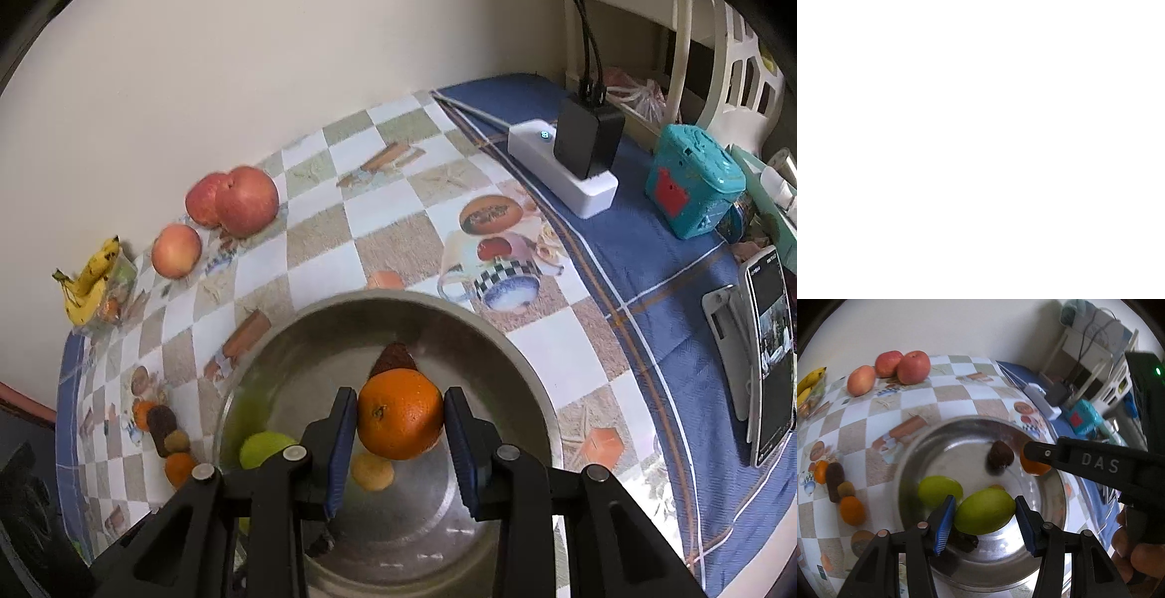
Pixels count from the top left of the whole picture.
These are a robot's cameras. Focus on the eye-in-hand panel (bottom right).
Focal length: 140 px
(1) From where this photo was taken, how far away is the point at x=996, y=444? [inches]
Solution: 8.1 in
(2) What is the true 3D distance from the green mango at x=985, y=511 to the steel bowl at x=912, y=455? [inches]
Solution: 4.2 in
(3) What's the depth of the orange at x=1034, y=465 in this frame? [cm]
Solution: 13.7 cm
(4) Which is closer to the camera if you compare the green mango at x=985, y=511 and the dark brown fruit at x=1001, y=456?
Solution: the green mango
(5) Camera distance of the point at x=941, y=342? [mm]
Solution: 296 mm
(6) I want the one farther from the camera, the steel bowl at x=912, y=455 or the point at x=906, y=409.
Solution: the point at x=906, y=409
